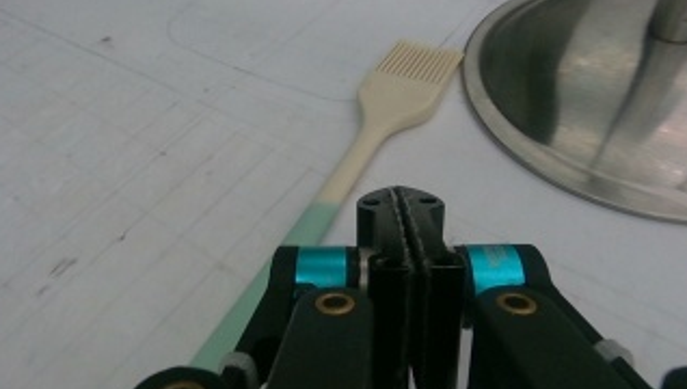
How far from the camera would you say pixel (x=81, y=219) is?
17.2 cm
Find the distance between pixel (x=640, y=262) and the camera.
13.4 cm
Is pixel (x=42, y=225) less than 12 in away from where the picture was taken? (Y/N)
Y
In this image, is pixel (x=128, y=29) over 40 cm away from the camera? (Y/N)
N
